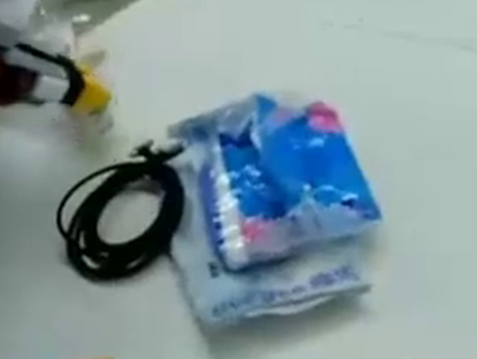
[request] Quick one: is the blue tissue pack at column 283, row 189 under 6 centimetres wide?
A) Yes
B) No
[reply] B
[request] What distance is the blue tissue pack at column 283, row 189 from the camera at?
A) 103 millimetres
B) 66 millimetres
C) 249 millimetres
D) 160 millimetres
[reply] C
